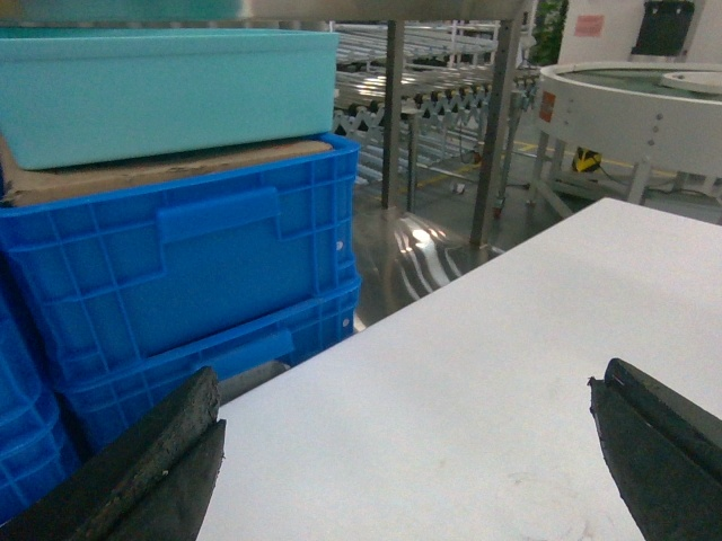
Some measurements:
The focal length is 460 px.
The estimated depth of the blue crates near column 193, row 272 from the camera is 0.41 m.
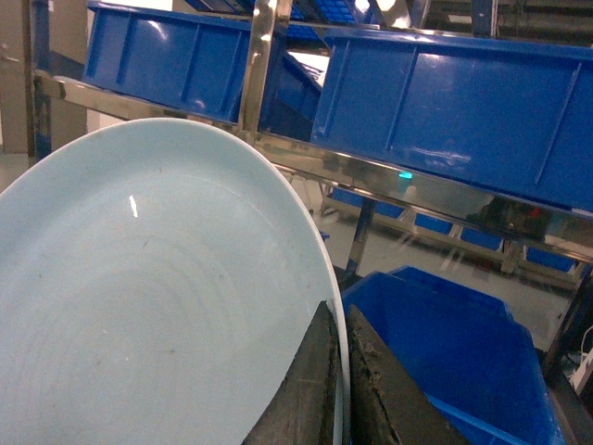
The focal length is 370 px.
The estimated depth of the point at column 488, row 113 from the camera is 0.47 m.
